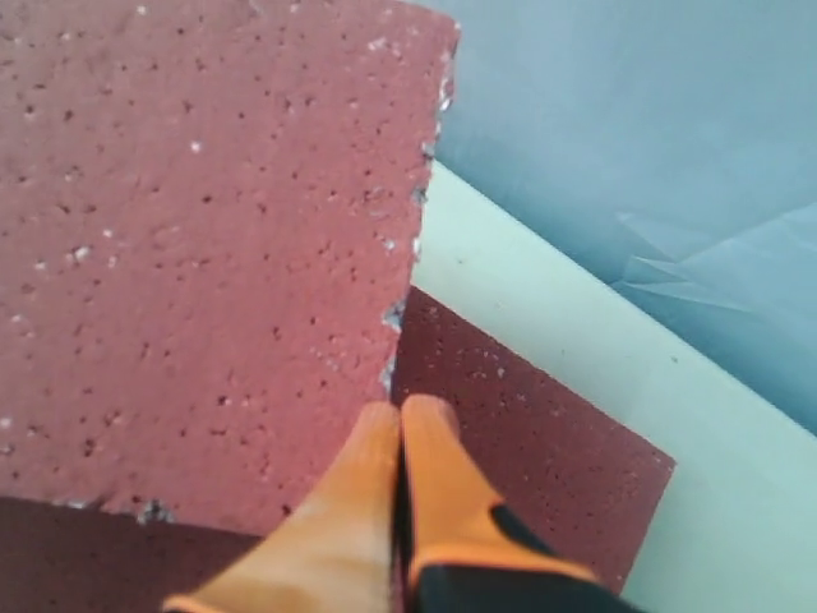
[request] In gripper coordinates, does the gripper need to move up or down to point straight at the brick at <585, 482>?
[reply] down
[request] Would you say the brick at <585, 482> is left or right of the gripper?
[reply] right
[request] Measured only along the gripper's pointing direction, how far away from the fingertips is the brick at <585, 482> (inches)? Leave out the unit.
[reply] 4.4
